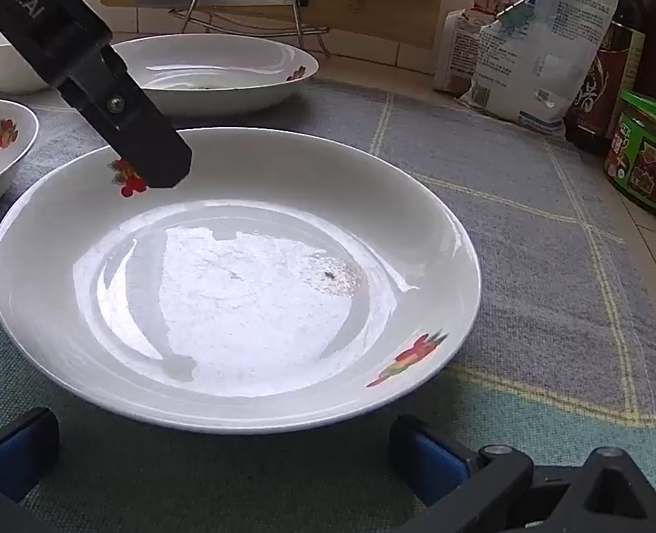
The z-distance from the camera to pixel 452,51 is 472 millimeters.
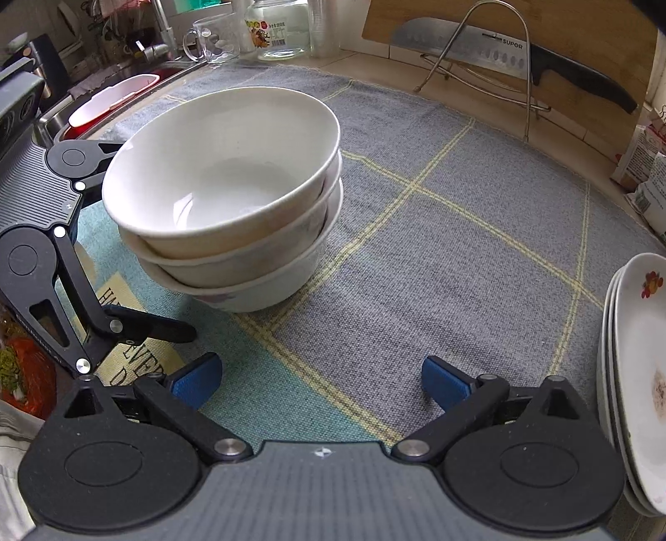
The z-distance from the camera to pixel 378,360 is 156 millimeters.
